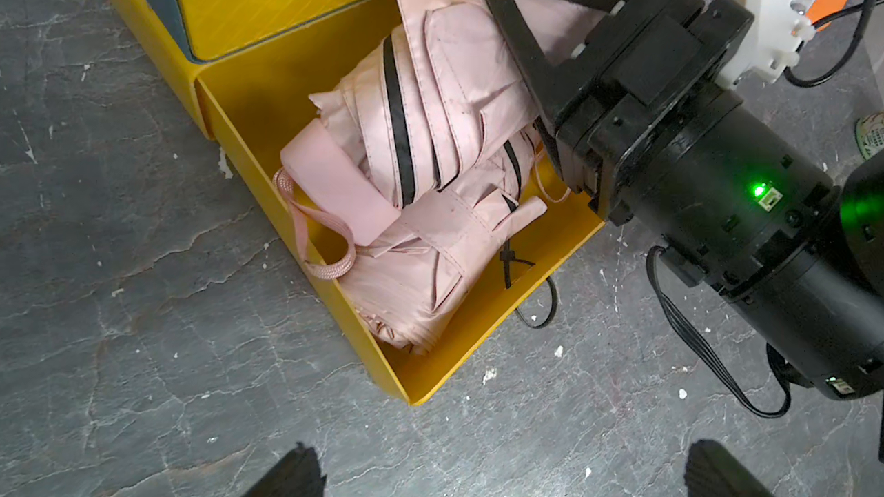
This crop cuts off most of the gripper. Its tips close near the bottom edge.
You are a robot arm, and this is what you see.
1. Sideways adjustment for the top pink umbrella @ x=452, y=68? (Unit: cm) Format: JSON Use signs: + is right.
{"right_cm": -2}
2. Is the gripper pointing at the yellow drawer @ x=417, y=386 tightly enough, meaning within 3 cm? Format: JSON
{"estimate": false}
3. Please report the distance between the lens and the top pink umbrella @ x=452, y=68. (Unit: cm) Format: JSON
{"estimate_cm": 18}
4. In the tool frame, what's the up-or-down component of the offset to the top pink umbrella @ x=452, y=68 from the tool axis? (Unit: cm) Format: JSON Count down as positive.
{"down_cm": -5}
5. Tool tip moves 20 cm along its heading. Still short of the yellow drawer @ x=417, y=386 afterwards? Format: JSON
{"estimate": false}
